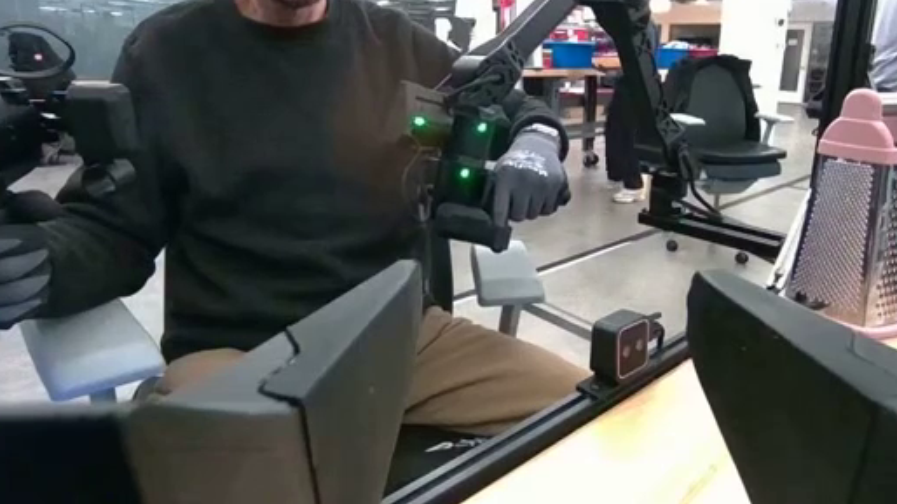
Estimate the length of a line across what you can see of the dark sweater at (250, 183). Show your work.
Real span ≈ 42.2 cm
Edges: (190, 351), (307, 26)
Span in the image = √((307 − 190)² + (351 − 26)²) = 345 px
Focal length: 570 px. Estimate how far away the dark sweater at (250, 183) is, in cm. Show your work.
Depth = focal length × real span ÷ span in the image = 570 × 42.2 ÷ 345 = 69.7 cm
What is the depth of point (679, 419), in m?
0.432
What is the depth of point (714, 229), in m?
0.886
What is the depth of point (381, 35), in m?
0.747
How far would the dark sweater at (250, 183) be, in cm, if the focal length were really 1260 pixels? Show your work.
Depth = focal length × real span ÷ span in the image = 1260 × 42.2 ÷ 345 = 154.1 cm
